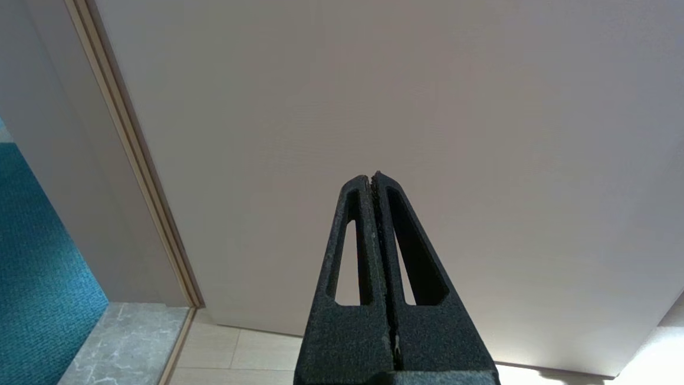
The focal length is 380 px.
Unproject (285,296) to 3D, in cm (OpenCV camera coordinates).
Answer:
(-12.8, 23.3, 85.1)

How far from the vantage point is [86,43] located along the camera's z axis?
591 mm

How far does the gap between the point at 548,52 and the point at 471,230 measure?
0.979 feet

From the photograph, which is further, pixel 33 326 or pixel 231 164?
pixel 33 326

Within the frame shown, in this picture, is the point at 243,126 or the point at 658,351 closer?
the point at 243,126

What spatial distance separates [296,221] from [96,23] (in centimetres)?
43.8

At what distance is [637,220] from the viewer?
0.599 m

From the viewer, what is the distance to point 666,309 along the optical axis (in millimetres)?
691

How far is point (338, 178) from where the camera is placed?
0.645 meters

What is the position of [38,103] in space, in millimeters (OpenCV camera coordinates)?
(-544, -160, 680)

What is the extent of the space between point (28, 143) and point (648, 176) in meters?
1.067

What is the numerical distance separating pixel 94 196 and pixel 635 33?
0.941 metres

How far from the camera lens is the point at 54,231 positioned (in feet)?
4.259

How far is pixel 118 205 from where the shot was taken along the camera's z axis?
2.606ft

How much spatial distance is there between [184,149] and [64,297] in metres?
0.739

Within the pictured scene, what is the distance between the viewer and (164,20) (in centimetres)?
54.3

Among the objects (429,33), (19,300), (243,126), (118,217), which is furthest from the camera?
(19,300)

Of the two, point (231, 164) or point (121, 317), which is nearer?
point (231, 164)

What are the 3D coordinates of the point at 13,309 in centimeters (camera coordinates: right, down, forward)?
(-91.2, 32.3, 103.5)

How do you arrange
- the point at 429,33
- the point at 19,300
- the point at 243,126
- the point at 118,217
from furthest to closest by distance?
the point at 19,300 > the point at 118,217 > the point at 243,126 > the point at 429,33

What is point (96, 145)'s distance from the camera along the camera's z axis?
711 millimetres

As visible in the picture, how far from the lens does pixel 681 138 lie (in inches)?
20.47

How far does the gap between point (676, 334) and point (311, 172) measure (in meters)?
0.993
